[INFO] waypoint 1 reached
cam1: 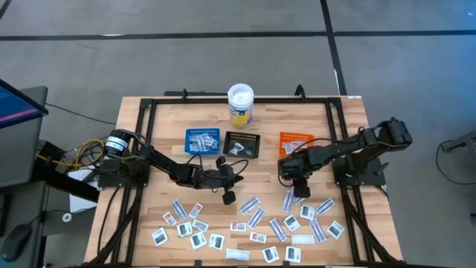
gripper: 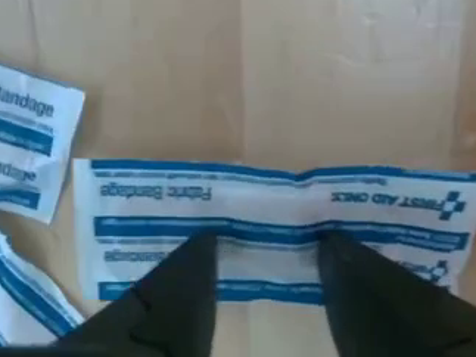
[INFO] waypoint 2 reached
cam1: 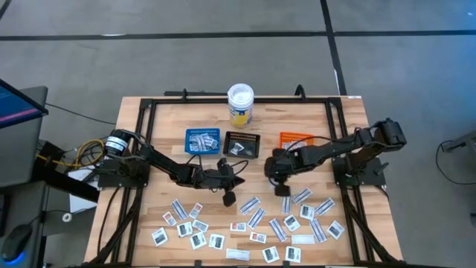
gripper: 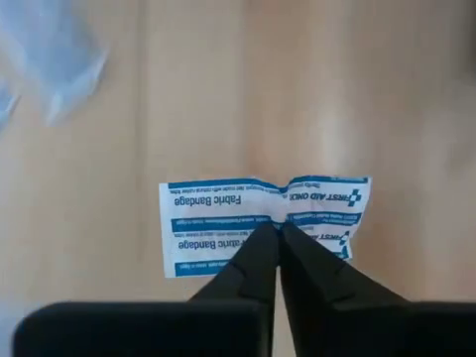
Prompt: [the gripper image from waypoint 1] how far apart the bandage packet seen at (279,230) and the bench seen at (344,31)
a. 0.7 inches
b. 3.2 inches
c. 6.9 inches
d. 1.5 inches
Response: d

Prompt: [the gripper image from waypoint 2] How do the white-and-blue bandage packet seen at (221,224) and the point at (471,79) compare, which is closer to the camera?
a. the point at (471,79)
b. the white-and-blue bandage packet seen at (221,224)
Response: b

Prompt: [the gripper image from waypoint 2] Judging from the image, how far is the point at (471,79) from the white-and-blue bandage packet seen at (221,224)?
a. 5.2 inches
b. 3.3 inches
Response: a

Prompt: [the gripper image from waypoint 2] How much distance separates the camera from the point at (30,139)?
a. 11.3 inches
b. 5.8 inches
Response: b

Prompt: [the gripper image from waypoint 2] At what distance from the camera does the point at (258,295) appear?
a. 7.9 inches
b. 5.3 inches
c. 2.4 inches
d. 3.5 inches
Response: c

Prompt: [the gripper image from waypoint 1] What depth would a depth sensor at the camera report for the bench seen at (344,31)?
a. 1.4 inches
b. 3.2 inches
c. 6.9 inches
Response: b

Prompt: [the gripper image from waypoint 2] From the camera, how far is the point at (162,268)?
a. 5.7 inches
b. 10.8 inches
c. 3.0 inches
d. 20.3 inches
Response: a

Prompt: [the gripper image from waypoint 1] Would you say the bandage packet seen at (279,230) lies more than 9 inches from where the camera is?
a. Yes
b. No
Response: b

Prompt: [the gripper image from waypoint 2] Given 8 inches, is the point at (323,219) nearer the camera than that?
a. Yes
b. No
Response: a

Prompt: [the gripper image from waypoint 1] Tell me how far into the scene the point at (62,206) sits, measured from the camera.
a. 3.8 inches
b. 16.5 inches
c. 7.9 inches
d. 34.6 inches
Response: a

